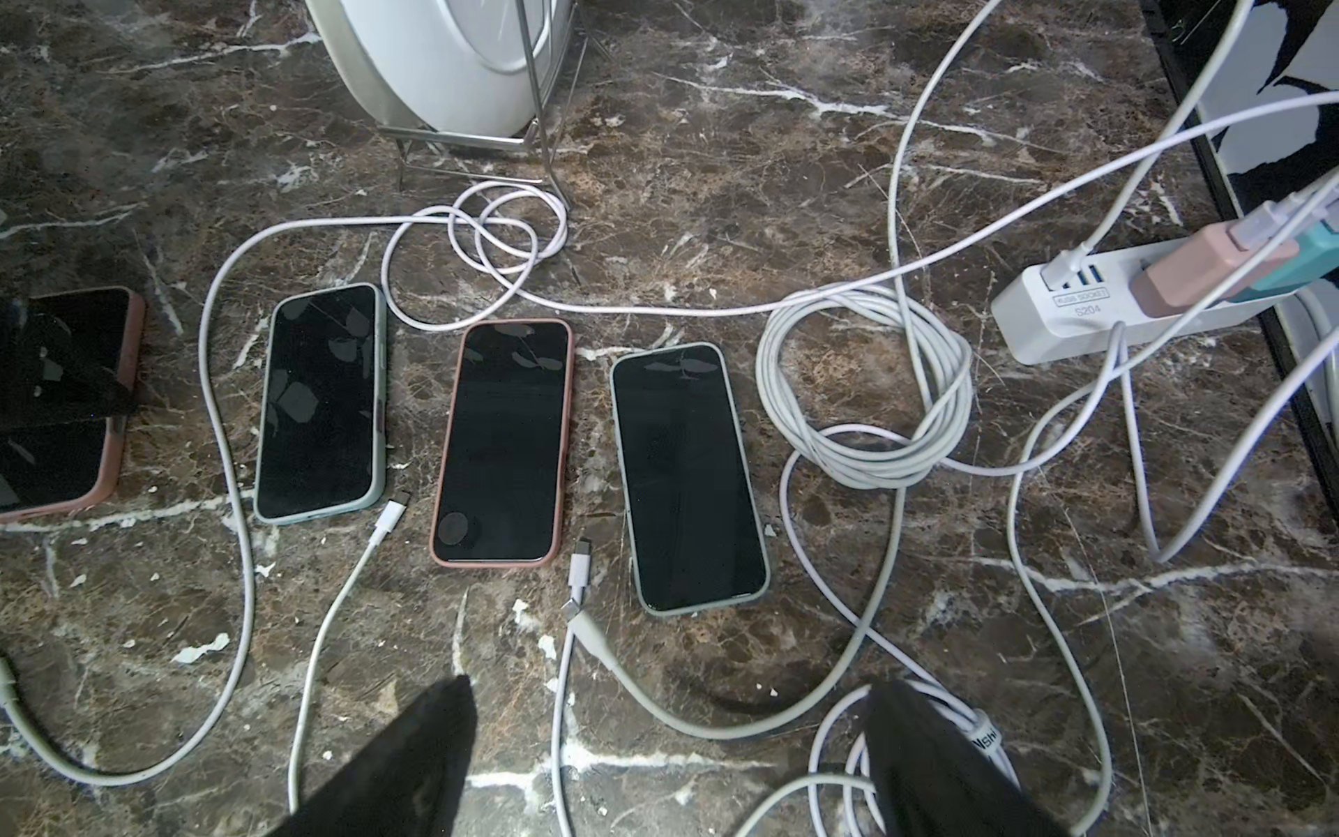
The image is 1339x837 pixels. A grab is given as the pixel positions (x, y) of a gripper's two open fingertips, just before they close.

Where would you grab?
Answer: [[608, 481], [757, 454]]

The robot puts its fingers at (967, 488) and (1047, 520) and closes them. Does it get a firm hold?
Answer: Yes

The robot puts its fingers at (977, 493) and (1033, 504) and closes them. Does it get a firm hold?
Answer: Yes

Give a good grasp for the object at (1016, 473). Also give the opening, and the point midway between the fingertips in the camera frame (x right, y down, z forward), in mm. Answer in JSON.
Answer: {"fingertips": [[978, 490], [1032, 508]], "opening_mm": 29, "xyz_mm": [193, 37, 263]}

